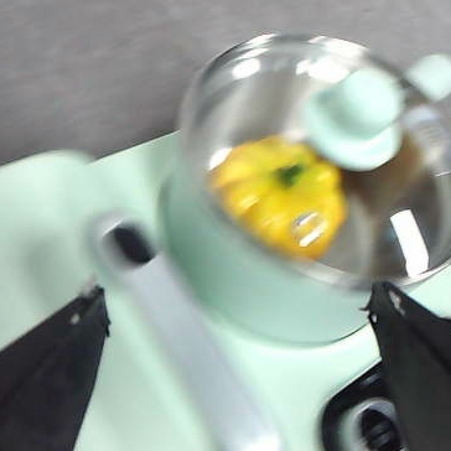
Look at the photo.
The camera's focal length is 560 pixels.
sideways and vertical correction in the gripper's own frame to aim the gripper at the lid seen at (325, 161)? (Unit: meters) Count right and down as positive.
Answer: 0.042, 0.027
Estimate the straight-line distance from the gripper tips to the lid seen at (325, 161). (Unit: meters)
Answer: 0.172
